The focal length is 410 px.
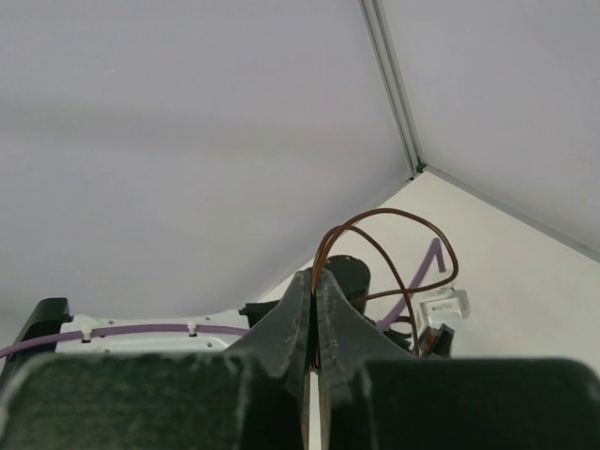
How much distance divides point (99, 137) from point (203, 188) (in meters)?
0.192

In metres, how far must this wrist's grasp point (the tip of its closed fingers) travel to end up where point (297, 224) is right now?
0.754

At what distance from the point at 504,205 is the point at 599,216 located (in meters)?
0.193

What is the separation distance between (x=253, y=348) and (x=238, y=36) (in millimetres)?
675

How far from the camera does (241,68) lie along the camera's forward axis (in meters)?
0.688

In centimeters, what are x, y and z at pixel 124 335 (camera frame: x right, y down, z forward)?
(-16.1, 10.1, 37.8)

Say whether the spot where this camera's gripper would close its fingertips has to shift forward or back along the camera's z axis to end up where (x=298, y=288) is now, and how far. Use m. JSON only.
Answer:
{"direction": "back", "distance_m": 0.028}

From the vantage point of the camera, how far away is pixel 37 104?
589mm

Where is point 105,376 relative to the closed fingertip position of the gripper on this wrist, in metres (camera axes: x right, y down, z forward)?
(-0.021, -0.007, -0.116)

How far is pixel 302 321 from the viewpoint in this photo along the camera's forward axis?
96mm

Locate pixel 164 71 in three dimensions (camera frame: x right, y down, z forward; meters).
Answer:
(-0.210, -0.238, 0.638)

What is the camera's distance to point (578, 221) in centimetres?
64.2

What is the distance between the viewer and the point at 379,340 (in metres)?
0.082

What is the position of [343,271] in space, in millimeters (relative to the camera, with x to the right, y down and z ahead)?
(47, 49, 431)

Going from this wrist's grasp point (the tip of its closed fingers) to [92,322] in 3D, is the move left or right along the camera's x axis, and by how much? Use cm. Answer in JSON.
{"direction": "left", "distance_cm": 19.5}

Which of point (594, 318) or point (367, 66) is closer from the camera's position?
point (594, 318)

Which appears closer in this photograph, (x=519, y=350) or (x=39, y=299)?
(x=519, y=350)

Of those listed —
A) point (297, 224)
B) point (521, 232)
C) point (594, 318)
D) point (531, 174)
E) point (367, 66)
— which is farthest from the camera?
point (297, 224)

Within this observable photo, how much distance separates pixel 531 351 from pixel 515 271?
0.147m

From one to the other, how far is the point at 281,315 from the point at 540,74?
0.585 metres

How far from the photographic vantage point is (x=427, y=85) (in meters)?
0.757

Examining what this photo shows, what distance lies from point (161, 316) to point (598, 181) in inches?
32.26

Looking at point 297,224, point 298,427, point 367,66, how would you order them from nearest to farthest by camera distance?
point 298,427 < point 367,66 < point 297,224

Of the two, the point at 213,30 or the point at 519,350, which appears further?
the point at 213,30

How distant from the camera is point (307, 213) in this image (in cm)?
90.0

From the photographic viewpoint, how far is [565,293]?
0.620 m

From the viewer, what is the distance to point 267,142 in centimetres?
77.6
